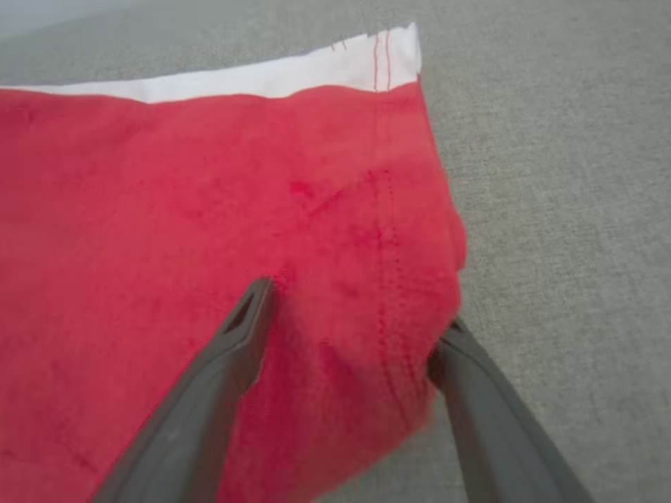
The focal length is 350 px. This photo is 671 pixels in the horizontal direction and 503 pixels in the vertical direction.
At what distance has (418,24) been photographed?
0.582 ft

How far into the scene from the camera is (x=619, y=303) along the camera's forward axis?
4.14 inches

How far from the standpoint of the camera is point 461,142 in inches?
5.45

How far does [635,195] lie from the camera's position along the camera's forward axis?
0.118 m

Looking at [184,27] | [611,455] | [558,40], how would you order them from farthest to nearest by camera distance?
[184,27]
[558,40]
[611,455]

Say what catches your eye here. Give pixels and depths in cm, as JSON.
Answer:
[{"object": "garment", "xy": [117, 244], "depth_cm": 13.6}]

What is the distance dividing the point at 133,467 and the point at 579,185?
15.4 cm

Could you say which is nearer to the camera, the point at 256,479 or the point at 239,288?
the point at 256,479

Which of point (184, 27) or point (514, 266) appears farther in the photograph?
point (184, 27)

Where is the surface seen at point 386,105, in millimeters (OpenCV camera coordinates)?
(21, -61, 143)

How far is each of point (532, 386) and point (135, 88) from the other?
0.220m

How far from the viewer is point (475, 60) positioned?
6.23 inches

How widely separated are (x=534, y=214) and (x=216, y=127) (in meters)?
0.137

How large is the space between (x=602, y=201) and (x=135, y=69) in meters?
0.246

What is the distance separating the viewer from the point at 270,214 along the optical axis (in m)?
0.134

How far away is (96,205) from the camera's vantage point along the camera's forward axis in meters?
0.150

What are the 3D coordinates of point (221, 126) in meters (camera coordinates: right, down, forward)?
(-0.051, -0.056, 0.154)

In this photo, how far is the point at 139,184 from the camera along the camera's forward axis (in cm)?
15.1
